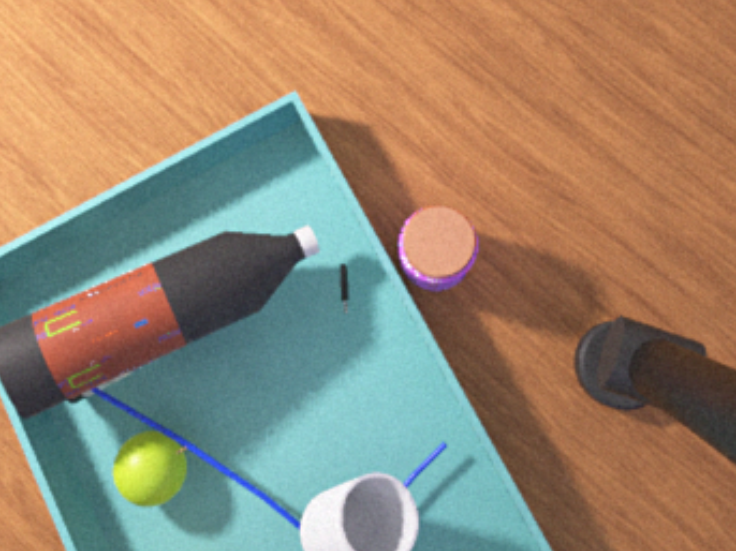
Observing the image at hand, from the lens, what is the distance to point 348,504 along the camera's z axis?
834mm

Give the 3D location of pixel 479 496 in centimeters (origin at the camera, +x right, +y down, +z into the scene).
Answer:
(11.4, 22.4, 86.2)

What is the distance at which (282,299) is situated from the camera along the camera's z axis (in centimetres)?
89.2

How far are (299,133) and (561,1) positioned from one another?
34.1 cm

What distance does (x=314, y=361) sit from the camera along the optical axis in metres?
0.884

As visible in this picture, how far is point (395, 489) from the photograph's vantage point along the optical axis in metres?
0.773

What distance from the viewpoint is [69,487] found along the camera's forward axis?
0.854 meters

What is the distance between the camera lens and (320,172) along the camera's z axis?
90.4 centimetres

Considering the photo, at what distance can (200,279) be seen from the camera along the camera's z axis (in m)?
0.771

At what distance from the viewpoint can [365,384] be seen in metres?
0.879

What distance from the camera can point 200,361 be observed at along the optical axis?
0.890 metres

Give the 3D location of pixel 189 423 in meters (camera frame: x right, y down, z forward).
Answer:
(-0.188, 0.154, 0.884)

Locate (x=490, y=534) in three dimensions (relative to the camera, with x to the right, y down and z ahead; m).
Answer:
(0.124, 0.260, 0.858)
